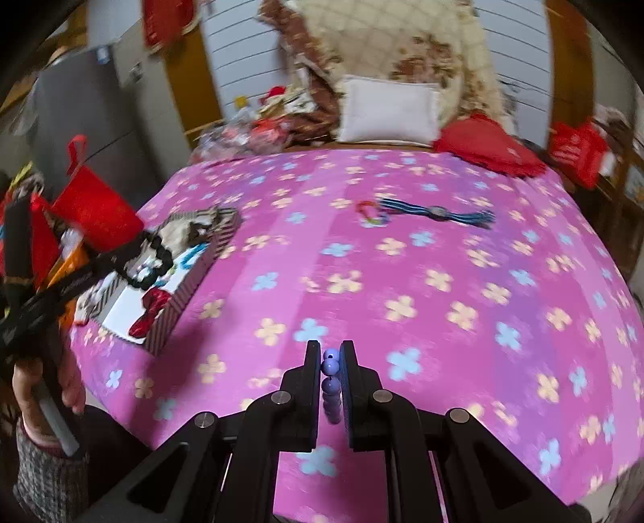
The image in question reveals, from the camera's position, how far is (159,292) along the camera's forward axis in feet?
1.195

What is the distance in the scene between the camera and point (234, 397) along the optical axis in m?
0.251

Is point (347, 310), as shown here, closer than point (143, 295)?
Yes

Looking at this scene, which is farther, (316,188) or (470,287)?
(316,188)

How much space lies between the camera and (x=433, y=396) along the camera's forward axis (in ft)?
0.733

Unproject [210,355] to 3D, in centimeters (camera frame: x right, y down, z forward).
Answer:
(-15.0, 9.2, 29.3)

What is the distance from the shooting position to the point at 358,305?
0.317 meters

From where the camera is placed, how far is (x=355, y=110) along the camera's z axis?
843 mm

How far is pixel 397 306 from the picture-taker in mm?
307

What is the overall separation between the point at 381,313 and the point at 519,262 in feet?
0.880

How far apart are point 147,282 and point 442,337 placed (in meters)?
0.327

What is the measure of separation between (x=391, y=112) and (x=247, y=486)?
1.087 meters

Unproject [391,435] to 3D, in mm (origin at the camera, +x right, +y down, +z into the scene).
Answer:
(20, 45, 62)

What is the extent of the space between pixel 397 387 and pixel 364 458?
8.3 centimetres

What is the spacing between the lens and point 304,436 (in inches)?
2.63

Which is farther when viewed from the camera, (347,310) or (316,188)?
(316,188)

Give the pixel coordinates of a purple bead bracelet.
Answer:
[331, 388]

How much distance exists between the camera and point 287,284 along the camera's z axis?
35.8 centimetres
